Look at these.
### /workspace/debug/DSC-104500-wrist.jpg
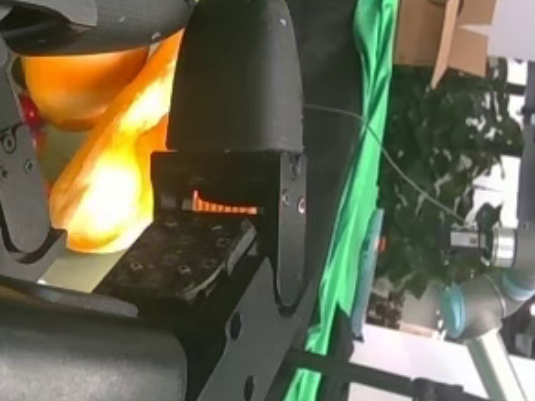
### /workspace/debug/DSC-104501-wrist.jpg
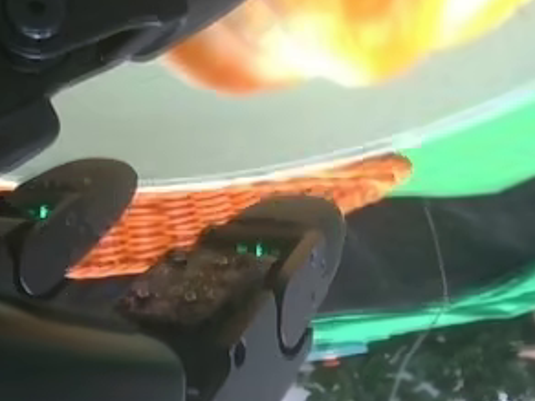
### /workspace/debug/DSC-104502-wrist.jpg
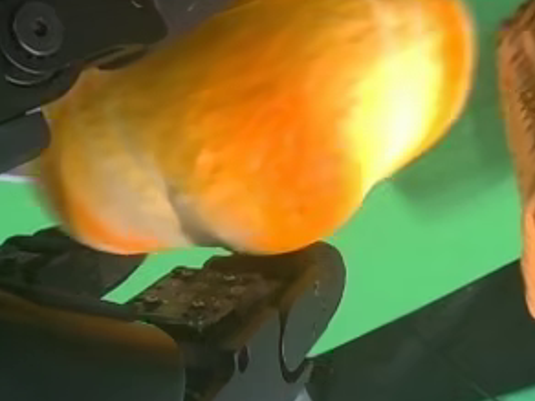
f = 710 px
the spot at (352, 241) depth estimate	0.40 m
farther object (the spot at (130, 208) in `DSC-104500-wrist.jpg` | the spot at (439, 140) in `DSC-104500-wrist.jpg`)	the spot at (439, 140) in `DSC-104500-wrist.jpg`
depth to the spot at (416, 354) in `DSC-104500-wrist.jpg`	2.10 m
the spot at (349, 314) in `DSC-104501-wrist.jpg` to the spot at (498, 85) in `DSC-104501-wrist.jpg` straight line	0.81 m
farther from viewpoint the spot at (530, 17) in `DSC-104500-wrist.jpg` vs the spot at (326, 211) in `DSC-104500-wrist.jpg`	the spot at (530, 17) in `DSC-104500-wrist.jpg`
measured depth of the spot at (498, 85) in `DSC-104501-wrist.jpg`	0.24 m
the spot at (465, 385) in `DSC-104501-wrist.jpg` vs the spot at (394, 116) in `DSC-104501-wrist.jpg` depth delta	4.15 m
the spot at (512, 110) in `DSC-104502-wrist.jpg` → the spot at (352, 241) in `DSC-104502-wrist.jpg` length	0.14 m
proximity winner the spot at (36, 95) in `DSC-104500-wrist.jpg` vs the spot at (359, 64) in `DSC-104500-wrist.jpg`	the spot at (36, 95) in `DSC-104500-wrist.jpg`
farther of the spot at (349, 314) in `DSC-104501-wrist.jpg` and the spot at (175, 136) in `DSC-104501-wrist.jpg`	the spot at (349, 314) in `DSC-104501-wrist.jpg`
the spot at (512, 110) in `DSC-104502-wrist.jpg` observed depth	0.29 m
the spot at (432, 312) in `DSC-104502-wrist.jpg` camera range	0.82 m
